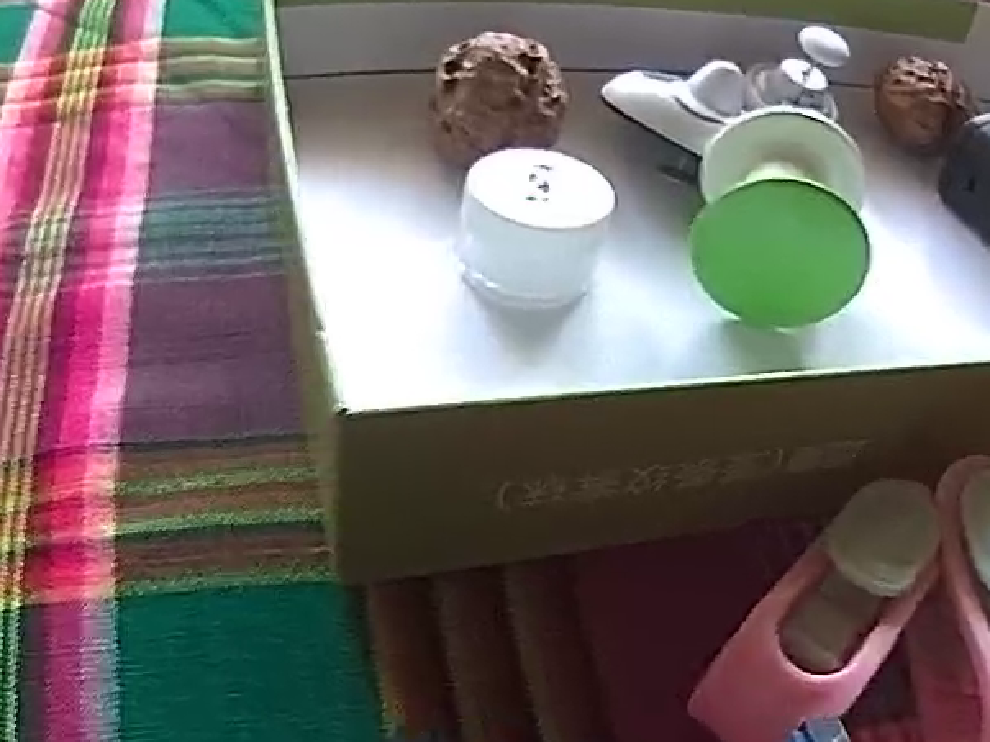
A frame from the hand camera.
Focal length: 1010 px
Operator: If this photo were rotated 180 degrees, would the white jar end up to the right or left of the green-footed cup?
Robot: right
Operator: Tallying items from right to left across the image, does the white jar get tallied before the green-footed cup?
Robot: no
